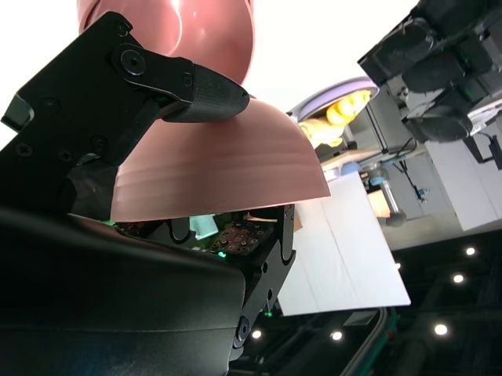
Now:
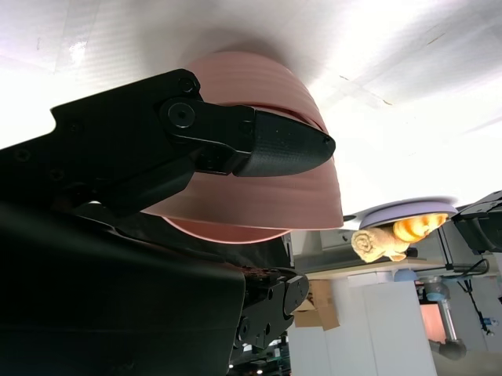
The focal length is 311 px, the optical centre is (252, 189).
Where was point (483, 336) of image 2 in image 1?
[419, 204]
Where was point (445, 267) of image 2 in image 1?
[381, 152]
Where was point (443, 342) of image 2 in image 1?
[388, 216]
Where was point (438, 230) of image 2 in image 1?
[371, 120]
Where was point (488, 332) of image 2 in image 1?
[422, 200]
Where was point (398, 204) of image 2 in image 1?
[326, 91]
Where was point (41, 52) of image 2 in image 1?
out of view
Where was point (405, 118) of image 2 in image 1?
out of view
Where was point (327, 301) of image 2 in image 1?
hidden
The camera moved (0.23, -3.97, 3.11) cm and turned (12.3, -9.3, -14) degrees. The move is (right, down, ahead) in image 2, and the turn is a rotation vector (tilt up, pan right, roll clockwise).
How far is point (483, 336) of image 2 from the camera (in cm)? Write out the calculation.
Same point in image 1: (419, 204)
Lens distortion: small
With the camera's turn undone = (419, 204) rotated by (-12.3, 9.3, 14) degrees = (483, 332)
Parallax in y = 332 − 336 = -4 px, too small to triangulate
Depth by eye ≈ 311.6 cm
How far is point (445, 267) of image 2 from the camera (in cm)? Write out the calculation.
Same point in image 1: (381, 152)
Lens distortion: small
With the camera's turn undone = (381, 152) rotated by (-12.3, 9.3, 14) degrees = (443, 260)
Parallax in y = 260 − 267 = -7 px, too small to triangulate
Depth by eye ≈ 172.6 cm
